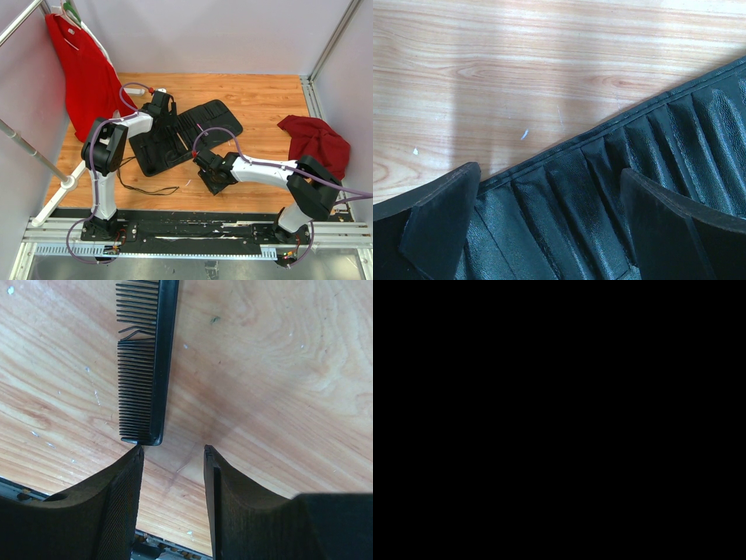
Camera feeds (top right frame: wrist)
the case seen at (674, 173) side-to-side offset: right 75 millimeters
